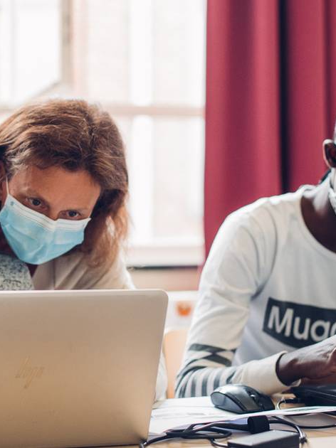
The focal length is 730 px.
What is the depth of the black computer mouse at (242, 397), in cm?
120.7
